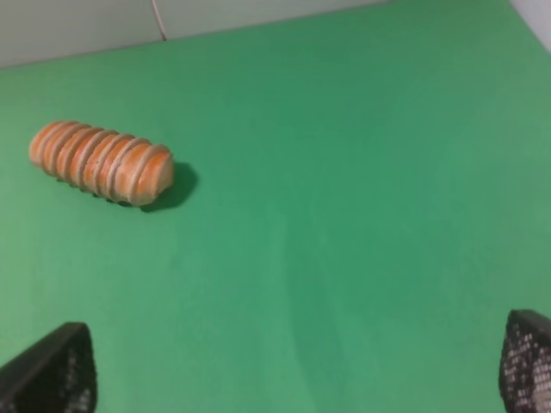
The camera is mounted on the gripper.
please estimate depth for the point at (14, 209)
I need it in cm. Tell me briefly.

Looks like 48.2 cm.

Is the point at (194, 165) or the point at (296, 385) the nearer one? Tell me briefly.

That would be the point at (296, 385).

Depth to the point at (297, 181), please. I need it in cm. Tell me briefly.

I'd say 46.5 cm.

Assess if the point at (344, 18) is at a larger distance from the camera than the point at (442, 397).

Yes

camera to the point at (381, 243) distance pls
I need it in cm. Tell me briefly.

Looks like 41.2 cm.

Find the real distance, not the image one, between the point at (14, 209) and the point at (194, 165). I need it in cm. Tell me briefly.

About 16.8 cm, straight-line.

